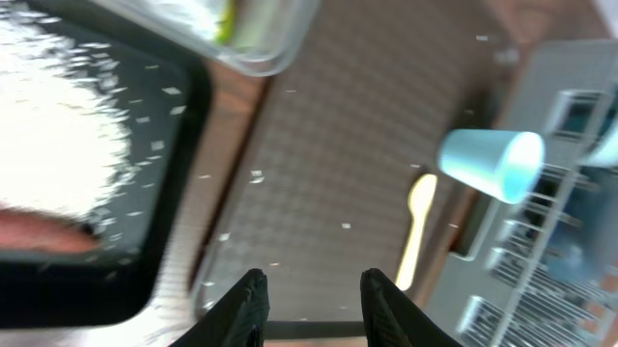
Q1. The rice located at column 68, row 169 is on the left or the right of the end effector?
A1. left

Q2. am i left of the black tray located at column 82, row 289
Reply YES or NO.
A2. NO

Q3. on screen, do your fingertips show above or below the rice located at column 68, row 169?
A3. below

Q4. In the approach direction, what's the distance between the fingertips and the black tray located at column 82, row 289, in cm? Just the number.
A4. 9.1

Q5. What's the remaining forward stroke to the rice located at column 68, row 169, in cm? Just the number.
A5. 10.9

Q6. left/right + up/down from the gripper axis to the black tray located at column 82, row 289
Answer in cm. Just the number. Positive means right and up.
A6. [-16.2, -9.9]

